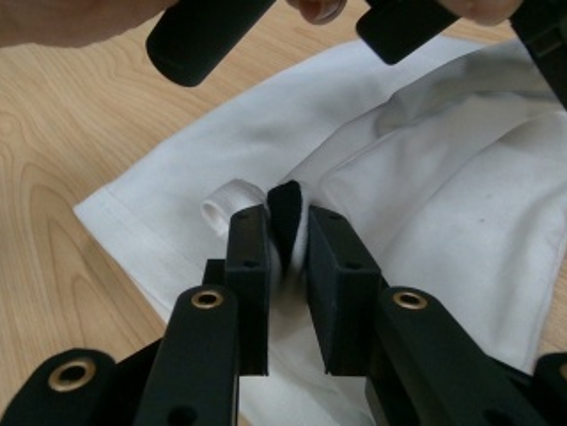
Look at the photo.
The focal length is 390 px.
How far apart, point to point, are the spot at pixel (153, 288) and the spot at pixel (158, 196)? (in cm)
5.5
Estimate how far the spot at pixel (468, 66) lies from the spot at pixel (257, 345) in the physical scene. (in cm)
16.1
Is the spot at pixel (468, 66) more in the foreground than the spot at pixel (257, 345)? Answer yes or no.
no
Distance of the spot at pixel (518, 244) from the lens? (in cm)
14.7
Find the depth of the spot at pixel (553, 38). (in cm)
10.3
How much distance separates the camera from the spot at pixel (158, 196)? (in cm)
20.0
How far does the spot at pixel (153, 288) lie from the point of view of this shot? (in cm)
16.7
